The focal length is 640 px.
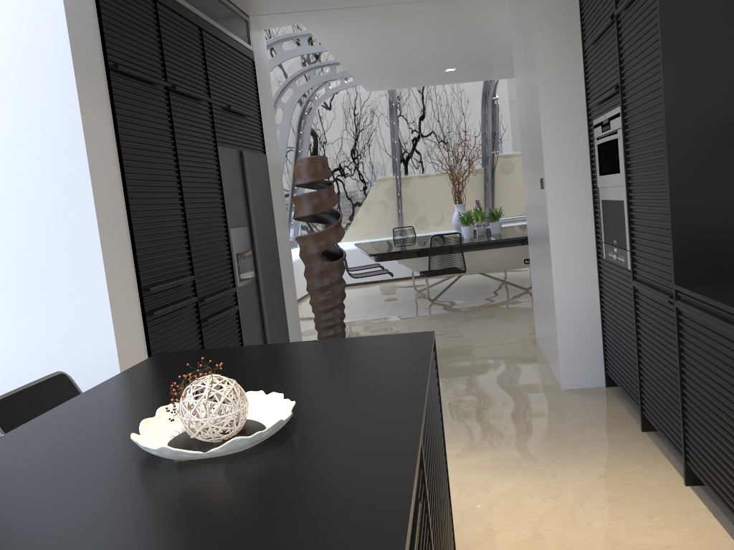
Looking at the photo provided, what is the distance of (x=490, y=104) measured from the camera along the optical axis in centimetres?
1014

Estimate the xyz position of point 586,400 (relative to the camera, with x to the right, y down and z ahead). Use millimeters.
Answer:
(1323, 758, 3829)

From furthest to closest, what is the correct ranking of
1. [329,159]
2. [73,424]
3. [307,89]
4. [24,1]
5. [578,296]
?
[329,159] → [307,89] → [578,296] → [24,1] → [73,424]

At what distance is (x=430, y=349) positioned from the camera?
6.29ft

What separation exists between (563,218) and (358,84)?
581 cm

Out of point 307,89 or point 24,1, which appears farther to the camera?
point 307,89

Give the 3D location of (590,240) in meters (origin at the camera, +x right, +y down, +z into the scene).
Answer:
(1.39, -0.22, 3.96)

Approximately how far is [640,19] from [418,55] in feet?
15.2

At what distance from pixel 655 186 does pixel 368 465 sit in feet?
7.00

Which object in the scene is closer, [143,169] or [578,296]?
[143,169]

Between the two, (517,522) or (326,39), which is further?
(326,39)

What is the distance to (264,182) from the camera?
5.04 meters

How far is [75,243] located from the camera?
2808 mm

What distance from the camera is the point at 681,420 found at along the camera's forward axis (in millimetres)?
2638

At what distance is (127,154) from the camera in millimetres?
3073

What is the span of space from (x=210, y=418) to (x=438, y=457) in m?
0.78

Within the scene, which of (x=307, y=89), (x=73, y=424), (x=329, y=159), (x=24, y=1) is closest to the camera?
(x=73, y=424)

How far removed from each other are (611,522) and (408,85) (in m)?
7.36

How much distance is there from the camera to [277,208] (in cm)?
540

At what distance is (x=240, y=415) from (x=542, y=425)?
2.58 m

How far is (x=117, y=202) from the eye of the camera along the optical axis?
2954mm

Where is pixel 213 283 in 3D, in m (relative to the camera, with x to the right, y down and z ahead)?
(-0.95, 0.06, 3.94)

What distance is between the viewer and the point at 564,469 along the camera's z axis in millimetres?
2938
